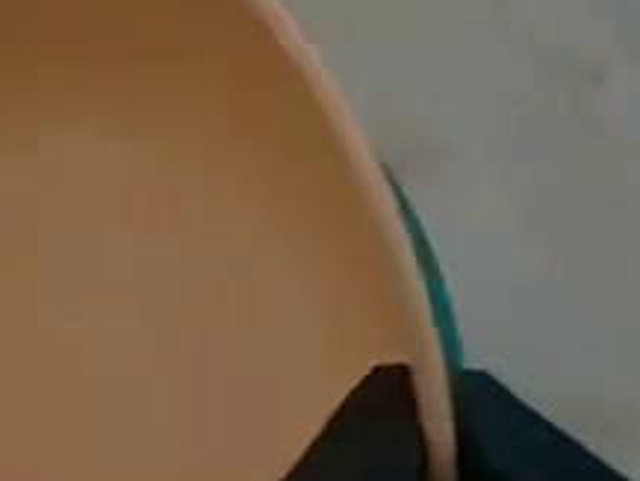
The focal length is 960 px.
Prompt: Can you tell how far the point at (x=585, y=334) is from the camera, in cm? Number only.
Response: 25.7

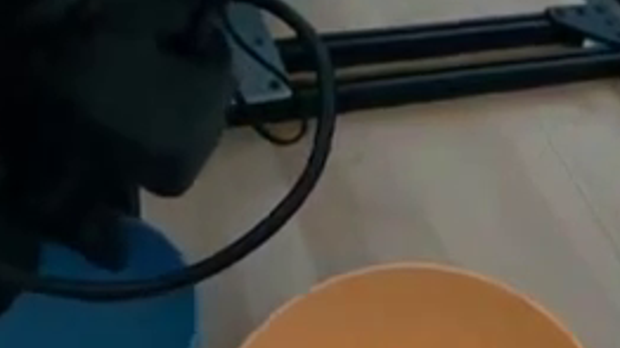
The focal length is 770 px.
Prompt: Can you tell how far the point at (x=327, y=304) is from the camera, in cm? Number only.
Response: 34.2

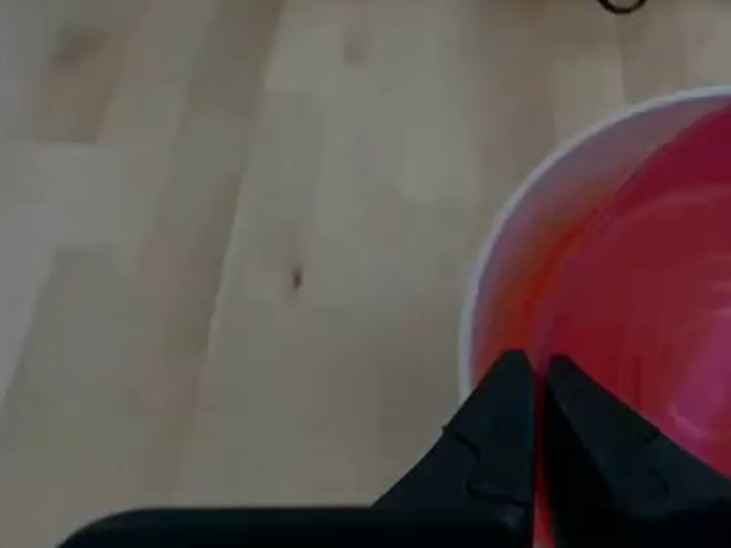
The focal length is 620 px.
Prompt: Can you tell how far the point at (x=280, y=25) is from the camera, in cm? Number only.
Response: 40.6

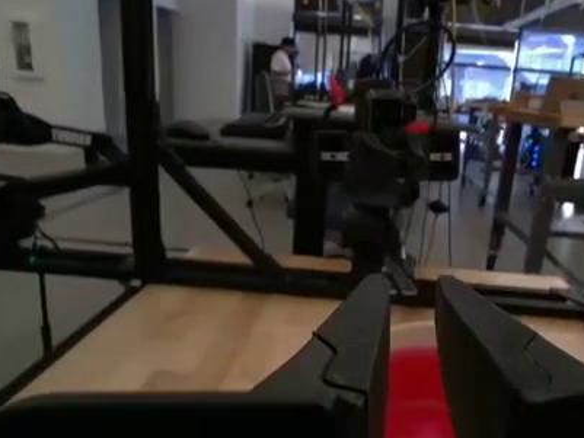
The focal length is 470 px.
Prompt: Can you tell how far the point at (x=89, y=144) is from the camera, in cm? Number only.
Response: 102.2

